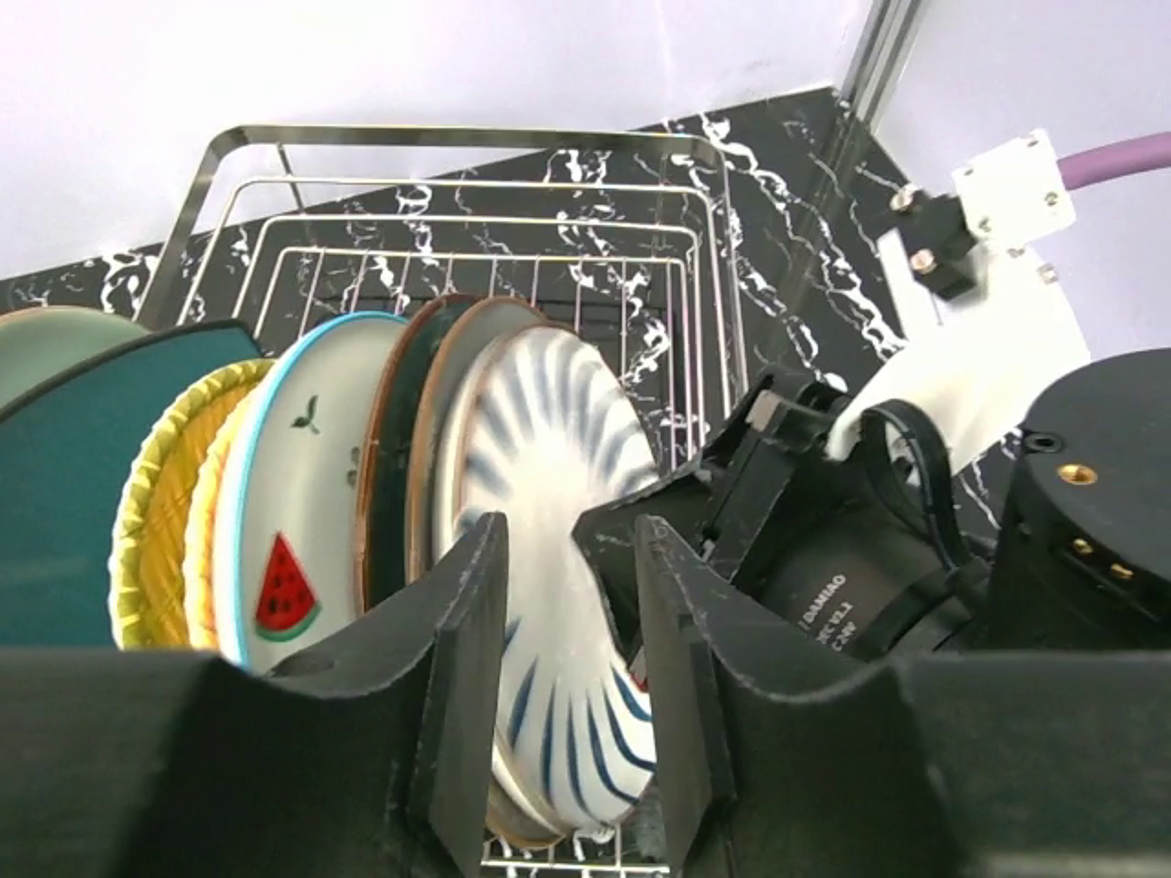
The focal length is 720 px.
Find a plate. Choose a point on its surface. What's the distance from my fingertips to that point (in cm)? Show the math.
Where the fingertips would meet: pixel (578, 538), depth ≈ 14.9 cm
Plate: pixel (546, 443), depth ≈ 29.4 cm
Ahead = object depth − fingertip depth = 29.4 − 14.9 = 14.5 cm
Right of the fingertips ≈ -1.5 cm
Down from the fingertips ≈ -2.0 cm
Total distance = √(ahead² + right² + down²) = √(14.5² + (-1.5)² + (-2.0)²) = 14.7 cm
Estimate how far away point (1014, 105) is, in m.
0.484
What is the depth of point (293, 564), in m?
0.247
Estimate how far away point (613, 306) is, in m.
0.504
